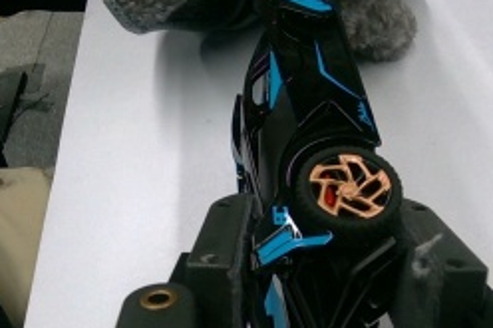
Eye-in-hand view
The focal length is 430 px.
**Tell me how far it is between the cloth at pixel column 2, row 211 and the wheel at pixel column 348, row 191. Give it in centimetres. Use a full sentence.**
The direct distance between the cloth at pixel column 2, row 211 and the wheel at pixel column 348, row 191 works out to 28.1 cm.

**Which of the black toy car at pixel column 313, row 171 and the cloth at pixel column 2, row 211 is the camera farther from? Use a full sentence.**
Measured from the camera, the farther of the black toy car at pixel column 313, row 171 and the cloth at pixel column 2, row 211 is the cloth.

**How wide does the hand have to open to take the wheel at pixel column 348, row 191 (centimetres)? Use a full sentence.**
To fit around the wheel at pixel column 348, row 191, the fingers should spread 1.9 cm.

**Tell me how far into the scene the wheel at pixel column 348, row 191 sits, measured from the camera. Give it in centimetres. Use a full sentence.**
In this image, the depth of the wheel at pixel column 348, row 191 is roughly 7.7 cm.

